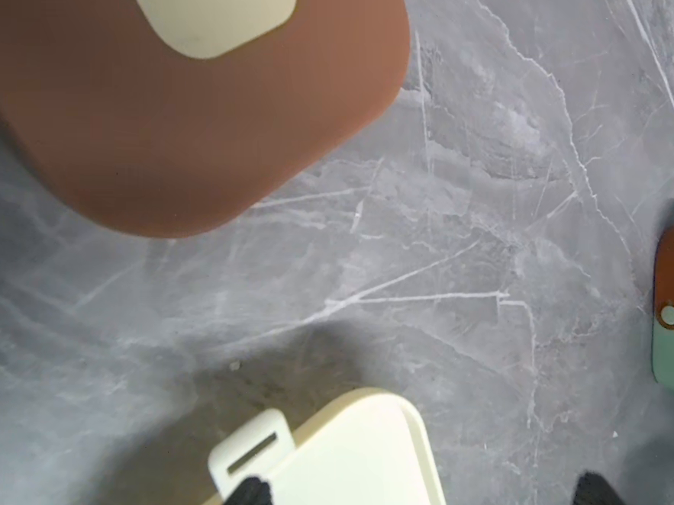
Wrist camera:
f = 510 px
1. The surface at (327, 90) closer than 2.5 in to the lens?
no
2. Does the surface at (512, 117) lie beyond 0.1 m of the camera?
yes
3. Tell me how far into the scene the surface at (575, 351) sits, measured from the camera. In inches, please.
10.5
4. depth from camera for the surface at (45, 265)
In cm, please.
13.9
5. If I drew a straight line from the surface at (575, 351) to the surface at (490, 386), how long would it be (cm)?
7.1
